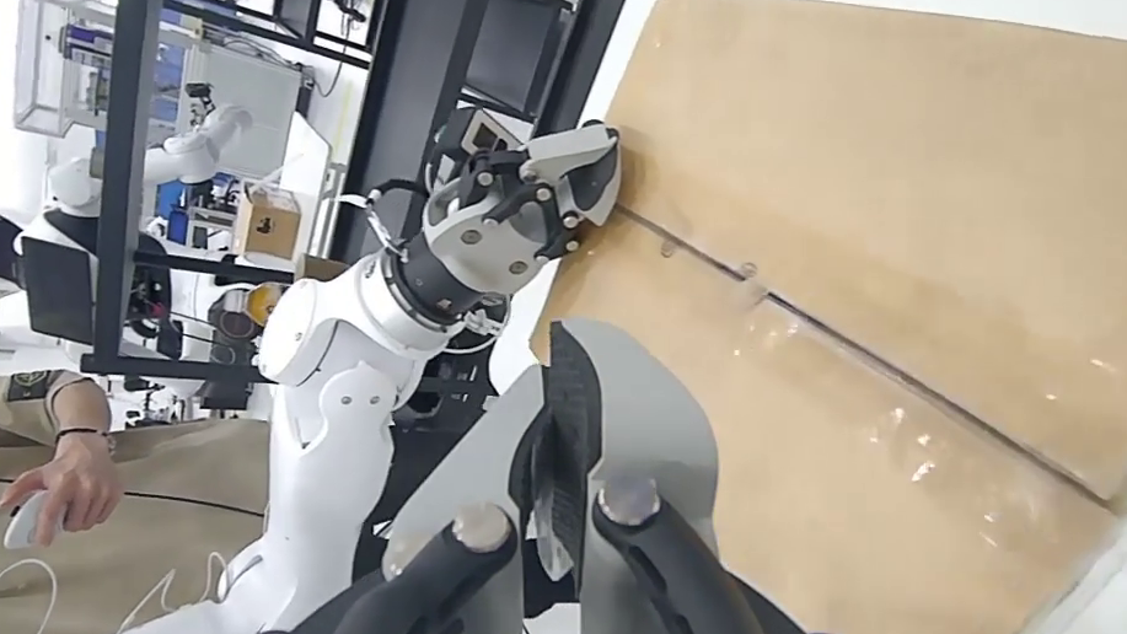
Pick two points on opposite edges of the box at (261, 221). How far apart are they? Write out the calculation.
Physical span: about 18.6 cm
Edge pixels: (236, 218), (300, 226)
Span in the image = sqrt((300 - 236)^2 + (226 - 218)^2) = 64 px
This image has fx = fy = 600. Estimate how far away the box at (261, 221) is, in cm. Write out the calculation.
Depth = focal length * physical span / span in the image = 600 * 18.6 / 64 = 174.4 cm
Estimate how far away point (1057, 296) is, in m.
0.172
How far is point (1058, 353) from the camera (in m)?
0.170
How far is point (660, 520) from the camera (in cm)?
8.0
